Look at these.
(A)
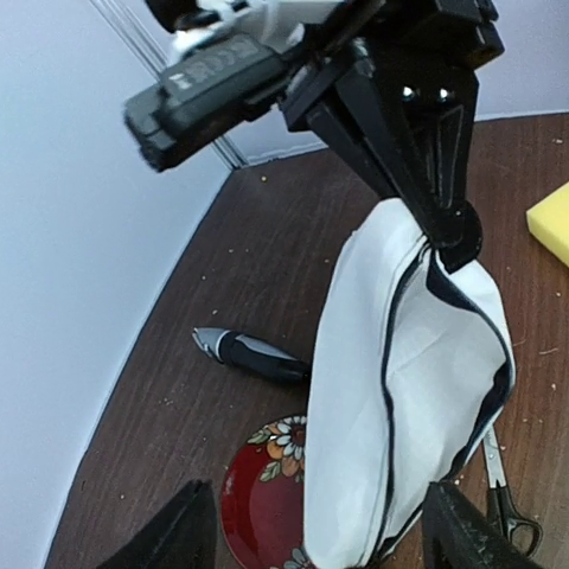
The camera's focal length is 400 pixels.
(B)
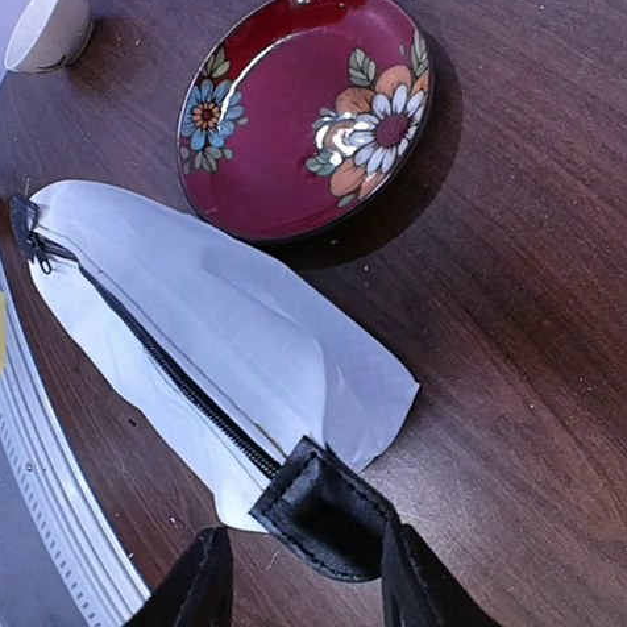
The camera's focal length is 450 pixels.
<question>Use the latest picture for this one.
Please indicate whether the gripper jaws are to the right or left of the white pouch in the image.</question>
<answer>right</answer>
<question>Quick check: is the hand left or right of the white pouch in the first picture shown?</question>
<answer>left</answer>
